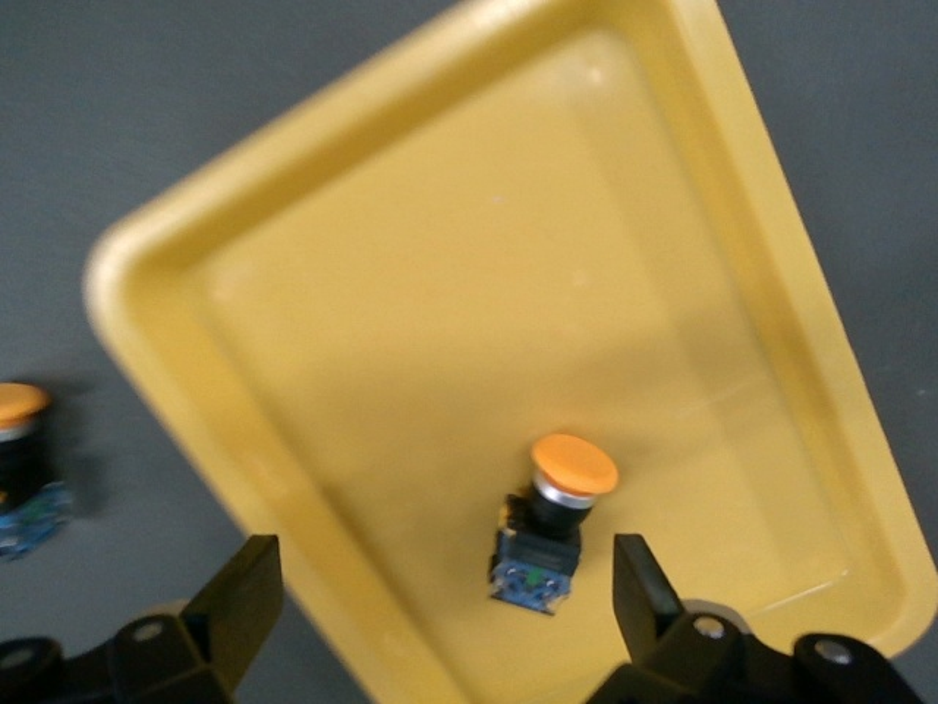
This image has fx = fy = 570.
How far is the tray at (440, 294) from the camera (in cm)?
23.8
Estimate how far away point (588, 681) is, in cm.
30.7
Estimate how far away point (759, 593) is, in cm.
28.6
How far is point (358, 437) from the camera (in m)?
0.271
